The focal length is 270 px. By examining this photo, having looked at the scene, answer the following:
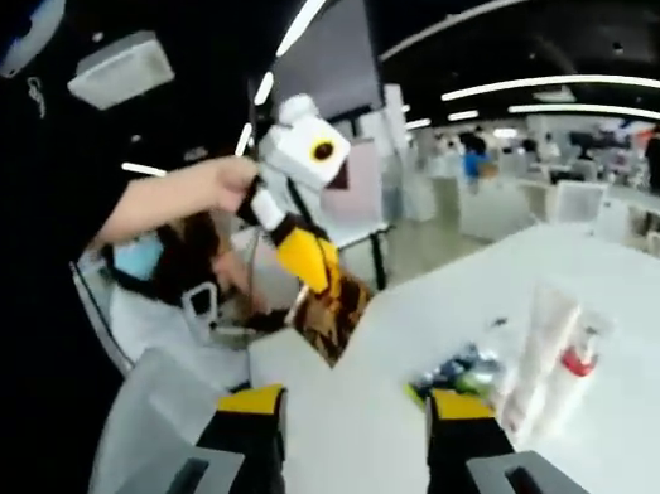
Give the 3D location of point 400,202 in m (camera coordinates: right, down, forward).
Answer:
(1.068, -0.696, 3.963)

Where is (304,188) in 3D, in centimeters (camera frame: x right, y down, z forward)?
(-2.7, -6.1, 27.3)

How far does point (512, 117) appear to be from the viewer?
136.07 inches

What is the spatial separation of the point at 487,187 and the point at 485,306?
7.917 feet

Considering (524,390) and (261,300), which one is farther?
(261,300)

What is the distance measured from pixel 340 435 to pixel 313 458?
4.8 centimetres

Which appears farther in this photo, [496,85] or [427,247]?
[496,85]

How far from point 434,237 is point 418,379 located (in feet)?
10.184

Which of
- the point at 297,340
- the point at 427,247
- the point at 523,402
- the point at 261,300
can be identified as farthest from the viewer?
the point at 427,247

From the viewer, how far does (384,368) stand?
0.391 metres

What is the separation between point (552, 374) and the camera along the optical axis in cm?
18.0

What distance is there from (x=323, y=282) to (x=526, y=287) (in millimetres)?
555

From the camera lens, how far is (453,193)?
326.0 centimetres

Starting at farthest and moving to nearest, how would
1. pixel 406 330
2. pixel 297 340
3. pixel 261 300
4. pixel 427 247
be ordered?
pixel 427 247
pixel 261 300
pixel 297 340
pixel 406 330

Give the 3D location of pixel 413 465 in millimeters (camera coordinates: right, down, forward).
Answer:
(88, 246, 216)

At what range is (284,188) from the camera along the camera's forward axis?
0.246 metres

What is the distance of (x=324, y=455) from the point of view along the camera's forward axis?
0.842ft

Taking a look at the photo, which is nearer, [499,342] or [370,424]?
[370,424]

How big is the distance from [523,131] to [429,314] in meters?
4.749

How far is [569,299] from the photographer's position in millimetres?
168

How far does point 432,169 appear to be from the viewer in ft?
10.748

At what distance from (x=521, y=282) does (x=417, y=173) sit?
3.367 m

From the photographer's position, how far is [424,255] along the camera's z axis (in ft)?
8.909
